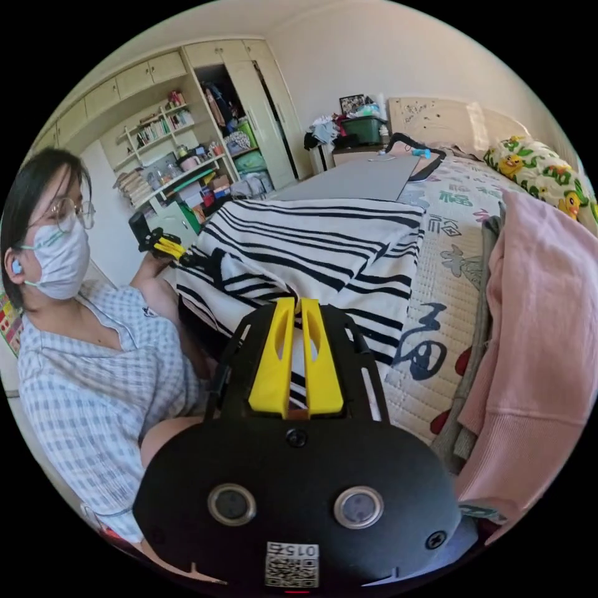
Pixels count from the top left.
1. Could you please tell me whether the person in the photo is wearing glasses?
Yes, they are.
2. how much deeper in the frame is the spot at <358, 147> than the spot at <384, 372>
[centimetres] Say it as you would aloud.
one hundred thirty centimetres
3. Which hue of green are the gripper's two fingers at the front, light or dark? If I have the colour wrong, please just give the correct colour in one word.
Yellow
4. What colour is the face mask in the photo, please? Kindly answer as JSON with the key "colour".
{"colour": "white"}
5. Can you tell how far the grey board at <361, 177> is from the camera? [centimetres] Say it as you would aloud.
fifty-six centimetres
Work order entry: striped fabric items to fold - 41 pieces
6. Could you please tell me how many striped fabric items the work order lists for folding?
The work order lists 41 pieces for folding.
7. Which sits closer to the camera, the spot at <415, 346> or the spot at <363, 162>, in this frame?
the spot at <415, 346>
